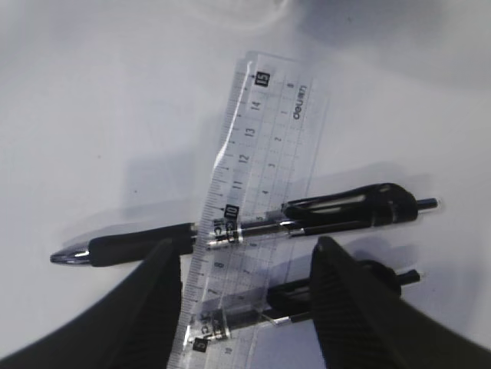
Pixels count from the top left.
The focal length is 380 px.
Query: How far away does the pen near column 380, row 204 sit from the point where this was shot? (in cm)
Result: Around 14.3 cm
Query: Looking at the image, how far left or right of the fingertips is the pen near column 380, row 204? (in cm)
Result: Right by 5.3 cm
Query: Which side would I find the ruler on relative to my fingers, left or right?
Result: Right
